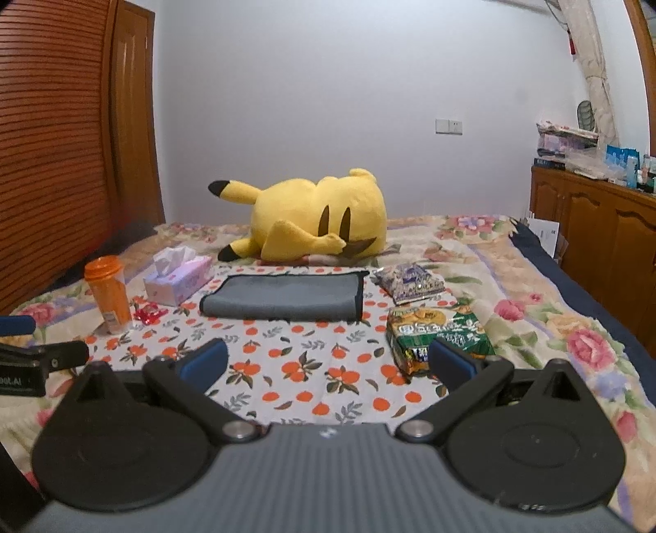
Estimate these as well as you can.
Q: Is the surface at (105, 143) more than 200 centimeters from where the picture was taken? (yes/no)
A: no
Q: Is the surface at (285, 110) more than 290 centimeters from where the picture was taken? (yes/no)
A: no
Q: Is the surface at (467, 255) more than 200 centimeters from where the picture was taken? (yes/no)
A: no
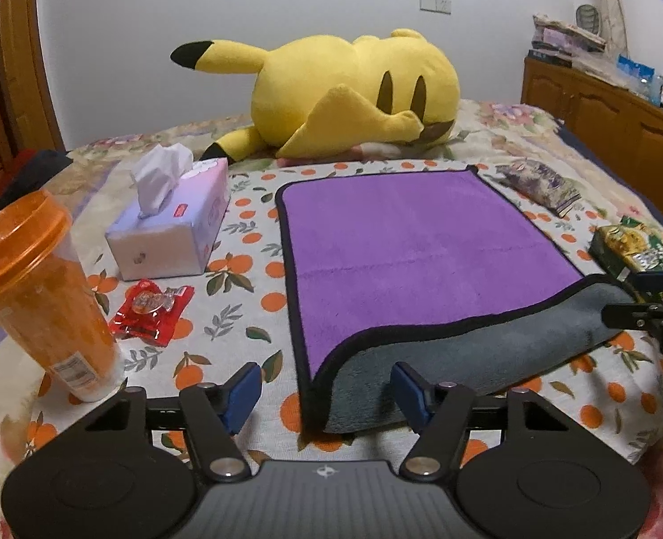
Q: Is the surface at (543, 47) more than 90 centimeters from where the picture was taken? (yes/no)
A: yes
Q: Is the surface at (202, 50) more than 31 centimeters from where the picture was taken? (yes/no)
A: yes
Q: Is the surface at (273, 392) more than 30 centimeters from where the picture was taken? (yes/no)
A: no
